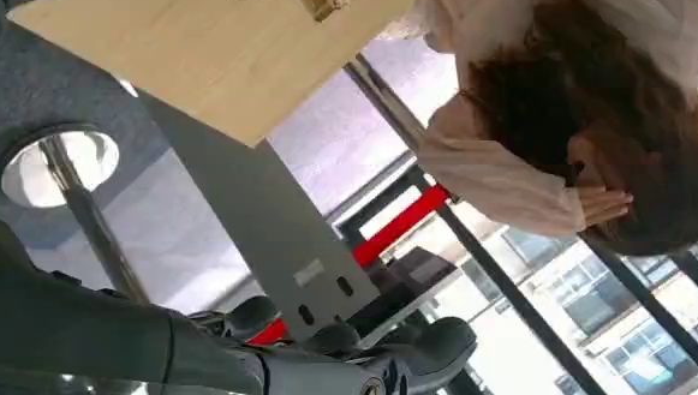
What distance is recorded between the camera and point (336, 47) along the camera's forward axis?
0.697 m

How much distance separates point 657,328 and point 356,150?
1976 millimetres

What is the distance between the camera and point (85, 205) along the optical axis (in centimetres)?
156.1

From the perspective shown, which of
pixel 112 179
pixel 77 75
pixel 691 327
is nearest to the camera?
pixel 77 75

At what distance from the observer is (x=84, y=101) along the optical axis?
1482 mm

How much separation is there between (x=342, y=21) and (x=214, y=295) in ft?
9.857

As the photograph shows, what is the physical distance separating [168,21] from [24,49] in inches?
39.12

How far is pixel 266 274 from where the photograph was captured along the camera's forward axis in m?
1.130

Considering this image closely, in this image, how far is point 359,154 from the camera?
3042 mm

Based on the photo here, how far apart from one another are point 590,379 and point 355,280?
8.217 ft

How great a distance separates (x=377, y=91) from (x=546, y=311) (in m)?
2.412

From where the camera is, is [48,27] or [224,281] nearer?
[48,27]

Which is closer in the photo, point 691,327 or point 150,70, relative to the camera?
point 150,70

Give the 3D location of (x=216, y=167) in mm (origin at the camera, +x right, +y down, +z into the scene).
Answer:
(-323, -73, 1261)

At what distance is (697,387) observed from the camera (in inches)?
110.36

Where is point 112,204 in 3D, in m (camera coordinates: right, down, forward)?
(-0.900, 0.027, 1.942)

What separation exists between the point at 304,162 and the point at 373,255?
154.7cm

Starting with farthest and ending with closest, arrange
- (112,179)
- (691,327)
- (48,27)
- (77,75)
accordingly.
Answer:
(691,327)
(112,179)
(77,75)
(48,27)

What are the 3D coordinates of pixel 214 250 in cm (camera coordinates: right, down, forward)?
(-73.5, 28.8, 280.6)

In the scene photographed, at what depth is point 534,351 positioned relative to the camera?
3177 mm

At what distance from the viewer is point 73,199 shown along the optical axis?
157.0 cm

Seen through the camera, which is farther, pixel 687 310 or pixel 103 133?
pixel 687 310

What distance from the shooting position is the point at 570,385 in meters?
3.052
